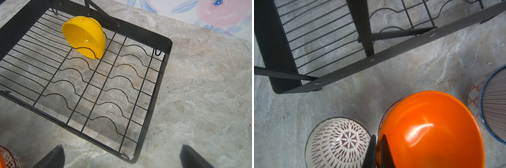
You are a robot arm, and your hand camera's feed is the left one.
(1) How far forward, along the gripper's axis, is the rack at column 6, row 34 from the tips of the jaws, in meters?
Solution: 0.276 meters
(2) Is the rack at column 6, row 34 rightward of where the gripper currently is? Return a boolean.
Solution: False
